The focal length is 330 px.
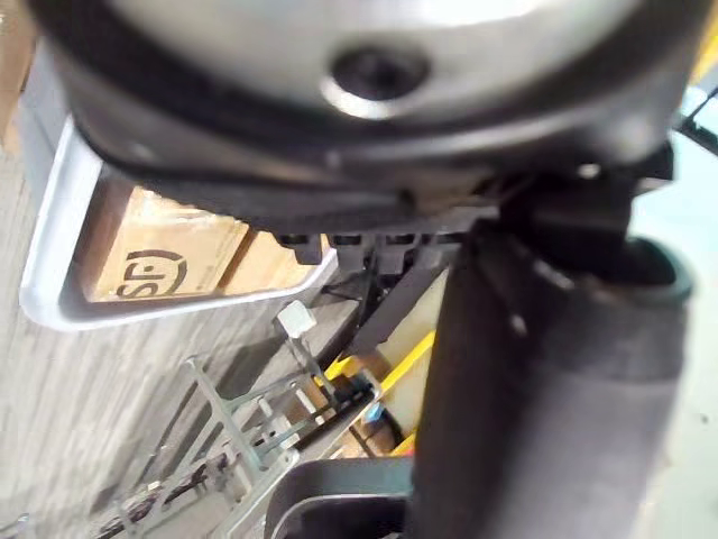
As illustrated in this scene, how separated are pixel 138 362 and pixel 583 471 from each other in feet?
5.833

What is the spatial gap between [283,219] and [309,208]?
0.39 inches

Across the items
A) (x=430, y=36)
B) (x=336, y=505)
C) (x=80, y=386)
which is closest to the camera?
(x=430, y=36)

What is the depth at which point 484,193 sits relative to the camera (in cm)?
5.3

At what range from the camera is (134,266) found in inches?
13.71

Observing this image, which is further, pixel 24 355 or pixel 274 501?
pixel 24 355

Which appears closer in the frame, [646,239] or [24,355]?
[646,239]

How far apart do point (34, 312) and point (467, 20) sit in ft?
1.545

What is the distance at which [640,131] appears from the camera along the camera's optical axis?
0.043 m

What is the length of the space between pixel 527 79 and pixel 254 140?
0.036 m

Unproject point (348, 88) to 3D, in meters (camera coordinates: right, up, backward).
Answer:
(-0.003, 0.026, -0.043)

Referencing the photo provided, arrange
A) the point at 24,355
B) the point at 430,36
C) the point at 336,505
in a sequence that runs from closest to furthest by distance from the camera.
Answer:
1. the point at 430,36
2. the point at 336,505
3. the point at 24,355

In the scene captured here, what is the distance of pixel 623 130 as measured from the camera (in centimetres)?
4.2

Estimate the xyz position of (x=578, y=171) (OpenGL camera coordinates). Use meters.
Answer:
(0.029, 0.017, -0.048)

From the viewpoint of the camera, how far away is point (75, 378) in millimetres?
1259

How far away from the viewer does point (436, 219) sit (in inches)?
2.70

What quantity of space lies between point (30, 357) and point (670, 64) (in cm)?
151.4

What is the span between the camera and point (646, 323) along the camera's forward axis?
1.60 inches

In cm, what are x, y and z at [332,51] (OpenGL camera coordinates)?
(-0.5, 2.8, -4.0)

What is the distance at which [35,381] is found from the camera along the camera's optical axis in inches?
44.17

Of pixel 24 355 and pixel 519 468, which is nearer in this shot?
pixel 519 468

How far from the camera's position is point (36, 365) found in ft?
3.525
